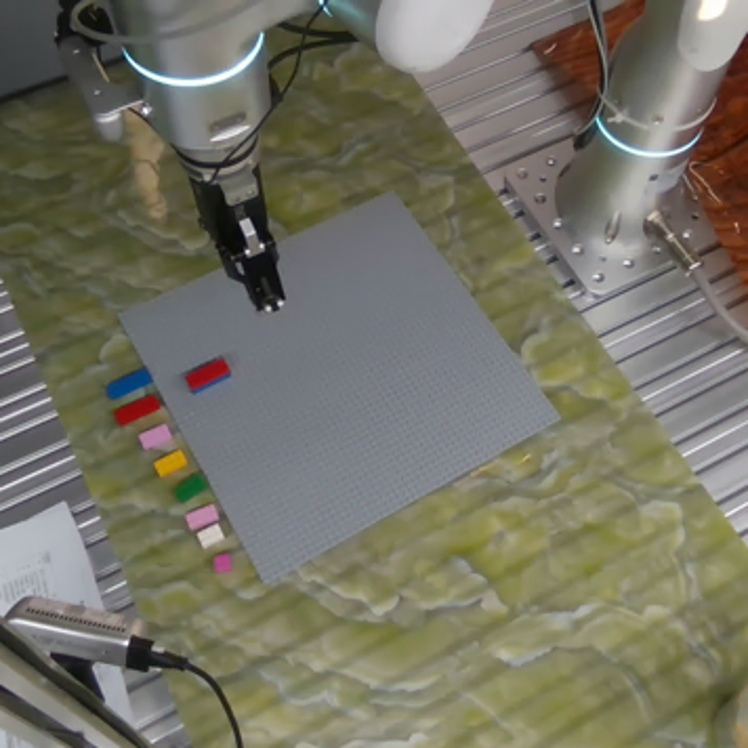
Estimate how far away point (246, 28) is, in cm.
66.9
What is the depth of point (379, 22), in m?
0.623
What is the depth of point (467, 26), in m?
0.655
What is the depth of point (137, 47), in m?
0.663
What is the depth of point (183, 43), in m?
0.647
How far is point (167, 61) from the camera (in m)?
0.663
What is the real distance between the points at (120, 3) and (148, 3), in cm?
2.6
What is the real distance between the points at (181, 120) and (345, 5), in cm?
15.8
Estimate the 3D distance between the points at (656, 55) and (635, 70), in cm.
3.4
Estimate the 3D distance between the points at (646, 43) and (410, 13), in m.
0.444
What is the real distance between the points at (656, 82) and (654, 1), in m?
0.091
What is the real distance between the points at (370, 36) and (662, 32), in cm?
42.5
